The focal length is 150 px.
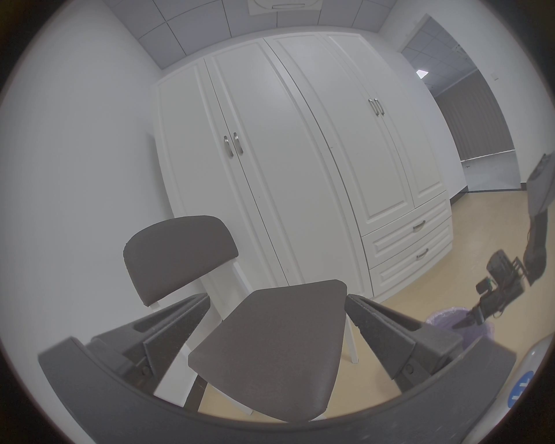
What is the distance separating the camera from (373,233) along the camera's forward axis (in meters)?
0.653

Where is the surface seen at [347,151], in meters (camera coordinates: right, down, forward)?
(0.327, -0.332, 0.623)

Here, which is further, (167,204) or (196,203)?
(167,204)

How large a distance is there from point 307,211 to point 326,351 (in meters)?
0.517

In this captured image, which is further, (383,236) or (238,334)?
(383,236)

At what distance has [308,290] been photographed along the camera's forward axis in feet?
1.428

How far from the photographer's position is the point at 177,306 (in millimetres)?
65

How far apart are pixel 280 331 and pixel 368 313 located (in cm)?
31.4

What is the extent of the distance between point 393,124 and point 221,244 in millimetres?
1072

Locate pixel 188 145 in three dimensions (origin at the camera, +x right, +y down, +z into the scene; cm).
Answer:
(-42.7, -37.3, 61.0)

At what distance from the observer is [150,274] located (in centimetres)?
30.1

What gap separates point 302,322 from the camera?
0.308m

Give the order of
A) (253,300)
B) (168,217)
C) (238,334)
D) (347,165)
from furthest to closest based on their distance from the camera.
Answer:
(168,217)
(347,165)
(253,300)
(238,334)

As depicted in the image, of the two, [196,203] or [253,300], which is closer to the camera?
[253,300]

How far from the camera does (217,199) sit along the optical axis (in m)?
0.632

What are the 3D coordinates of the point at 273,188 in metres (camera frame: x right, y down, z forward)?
(-0.014, -0.146, 0.632)

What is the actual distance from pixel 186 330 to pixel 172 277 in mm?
381

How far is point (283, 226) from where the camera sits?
645mm

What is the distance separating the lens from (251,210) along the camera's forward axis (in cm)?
63.8

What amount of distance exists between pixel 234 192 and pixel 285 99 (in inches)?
20.21

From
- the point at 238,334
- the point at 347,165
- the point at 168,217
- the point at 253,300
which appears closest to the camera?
the point at 238,334

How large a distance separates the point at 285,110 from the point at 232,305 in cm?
98.2

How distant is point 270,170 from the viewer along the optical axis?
62.6 centimetres
